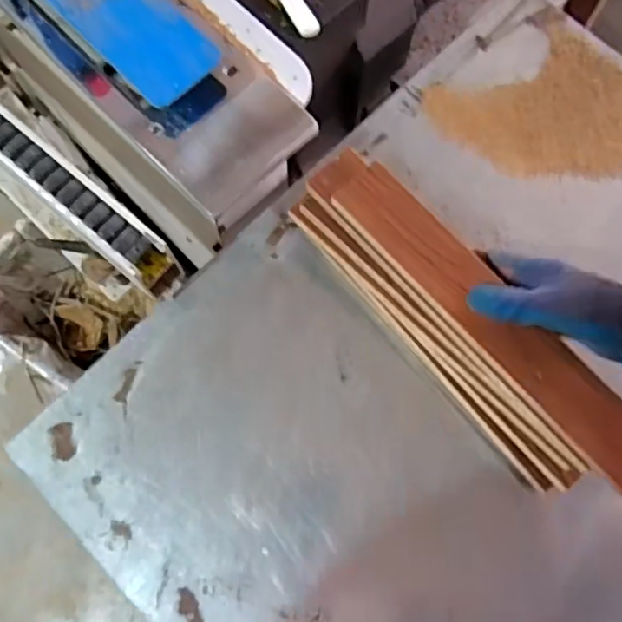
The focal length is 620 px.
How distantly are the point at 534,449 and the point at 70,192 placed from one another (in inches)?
18.98

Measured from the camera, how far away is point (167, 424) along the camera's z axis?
2.039ft

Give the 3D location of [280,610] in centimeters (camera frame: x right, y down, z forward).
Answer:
(-2.9, 27.8, 57.6)

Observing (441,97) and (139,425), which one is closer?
(139,425)

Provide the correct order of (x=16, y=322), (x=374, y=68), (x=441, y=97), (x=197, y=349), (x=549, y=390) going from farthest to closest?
(x=16, y=322) → (x=374, y=68) → (x=441, y=97) → (x=197, y=349) → (x=549, y=390)

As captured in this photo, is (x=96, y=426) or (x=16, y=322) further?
(x=16, y=322)

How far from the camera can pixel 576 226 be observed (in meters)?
0.689

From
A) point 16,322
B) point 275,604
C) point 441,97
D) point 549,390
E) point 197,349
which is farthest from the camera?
point 16,322

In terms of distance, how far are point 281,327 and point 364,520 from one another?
8.29 inches

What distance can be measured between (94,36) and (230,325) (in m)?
0.307

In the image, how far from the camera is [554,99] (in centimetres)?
73.5

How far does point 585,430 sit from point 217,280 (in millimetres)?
379

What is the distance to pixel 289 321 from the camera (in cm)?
65.5

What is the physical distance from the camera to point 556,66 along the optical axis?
2.464ft

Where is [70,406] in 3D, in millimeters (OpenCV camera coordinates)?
(-244, 97, 624)

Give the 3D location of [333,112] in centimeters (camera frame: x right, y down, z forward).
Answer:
(3.1, -28.4, 88.5)

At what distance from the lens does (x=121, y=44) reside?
57.5cm

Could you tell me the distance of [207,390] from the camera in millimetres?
629

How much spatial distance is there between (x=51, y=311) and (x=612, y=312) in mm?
1199

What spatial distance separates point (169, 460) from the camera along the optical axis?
0.612 m

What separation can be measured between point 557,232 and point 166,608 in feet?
1.827

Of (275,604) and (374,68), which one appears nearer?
(275,604)

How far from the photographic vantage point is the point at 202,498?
602 mm
